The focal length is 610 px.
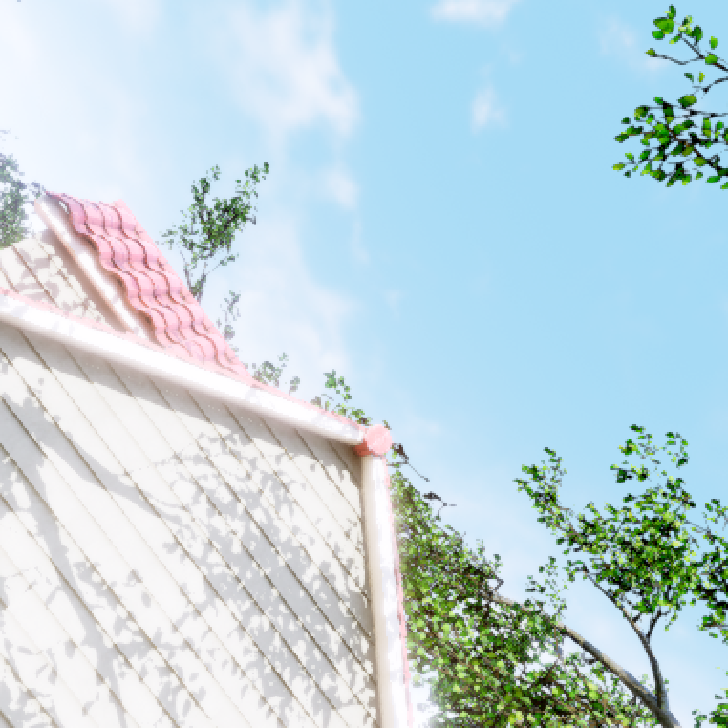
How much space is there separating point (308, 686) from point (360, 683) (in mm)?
594

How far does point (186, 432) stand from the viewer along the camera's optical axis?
613 centimetres

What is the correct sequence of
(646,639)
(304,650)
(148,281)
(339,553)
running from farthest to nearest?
1. (646,639)
2. (148,281)
3. (339,553)
4. (304,650)

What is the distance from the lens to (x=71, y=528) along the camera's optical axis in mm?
5323

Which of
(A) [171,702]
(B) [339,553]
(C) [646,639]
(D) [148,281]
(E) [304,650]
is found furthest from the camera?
(C) [646,639]

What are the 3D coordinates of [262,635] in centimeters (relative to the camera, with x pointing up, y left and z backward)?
(-274, 104, -593)

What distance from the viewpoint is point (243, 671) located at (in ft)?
18.8

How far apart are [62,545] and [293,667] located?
2.60 metres

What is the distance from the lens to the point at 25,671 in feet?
15.9

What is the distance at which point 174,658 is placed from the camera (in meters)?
5.45

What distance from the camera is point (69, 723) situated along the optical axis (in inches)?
193

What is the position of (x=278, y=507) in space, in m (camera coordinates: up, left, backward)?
(-1.54, 0.95, -6.38)

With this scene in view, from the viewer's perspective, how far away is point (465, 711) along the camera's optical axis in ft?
29.8

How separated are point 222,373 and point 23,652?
10.6ft

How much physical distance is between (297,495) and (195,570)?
133 centimetres

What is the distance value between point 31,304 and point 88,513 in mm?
2030

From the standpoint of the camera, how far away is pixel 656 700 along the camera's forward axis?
19.5m

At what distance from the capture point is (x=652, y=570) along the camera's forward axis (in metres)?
17.8

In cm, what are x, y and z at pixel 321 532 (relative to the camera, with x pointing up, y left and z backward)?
(-185, 49, -655)

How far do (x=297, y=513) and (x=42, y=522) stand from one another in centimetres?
254

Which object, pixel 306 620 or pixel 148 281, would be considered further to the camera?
pixel 148 281

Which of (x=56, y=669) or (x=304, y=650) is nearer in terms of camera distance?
(x=56, y=669)

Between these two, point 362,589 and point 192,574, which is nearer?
point 192,574
